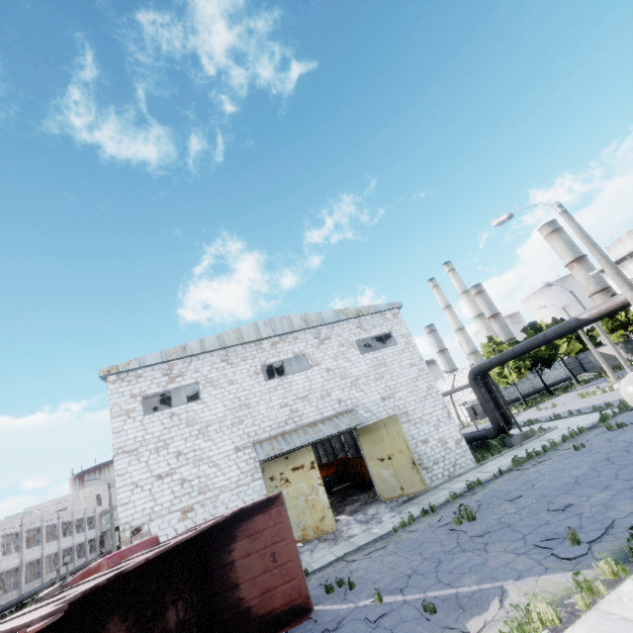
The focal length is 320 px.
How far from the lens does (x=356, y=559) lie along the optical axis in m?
11.4

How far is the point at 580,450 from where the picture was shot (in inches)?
558

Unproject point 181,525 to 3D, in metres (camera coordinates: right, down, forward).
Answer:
(-6.21, 9.62, 14.56)

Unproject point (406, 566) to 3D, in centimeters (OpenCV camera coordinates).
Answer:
(267, 744, 943)

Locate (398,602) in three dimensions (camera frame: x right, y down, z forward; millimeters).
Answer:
(1976, 6934, 7664)

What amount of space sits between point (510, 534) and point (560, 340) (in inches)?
1700

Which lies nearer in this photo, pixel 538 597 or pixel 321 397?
pixel 538 597

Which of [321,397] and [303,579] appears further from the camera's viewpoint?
[321,397]

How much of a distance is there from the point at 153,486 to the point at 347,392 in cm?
1107

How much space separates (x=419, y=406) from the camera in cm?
1986

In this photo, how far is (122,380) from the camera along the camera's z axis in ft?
55.2

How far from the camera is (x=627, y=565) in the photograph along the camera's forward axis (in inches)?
235

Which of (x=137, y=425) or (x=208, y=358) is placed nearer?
(x=137, y=425)

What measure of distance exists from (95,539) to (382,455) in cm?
6478

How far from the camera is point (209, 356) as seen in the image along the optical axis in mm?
18438

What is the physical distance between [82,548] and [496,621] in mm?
68725

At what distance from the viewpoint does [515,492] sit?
12.1 meters

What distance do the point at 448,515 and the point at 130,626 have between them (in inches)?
424

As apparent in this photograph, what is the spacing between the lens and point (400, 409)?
19.5 m

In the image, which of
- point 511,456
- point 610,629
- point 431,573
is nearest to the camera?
point 610,629

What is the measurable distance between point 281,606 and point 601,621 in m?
7.26

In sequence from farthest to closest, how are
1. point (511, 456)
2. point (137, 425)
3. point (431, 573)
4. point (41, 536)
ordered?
point (41, 536) > point (511, 456) > point (137, 425) > point (431, 573)

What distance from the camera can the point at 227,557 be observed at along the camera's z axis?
352 inches
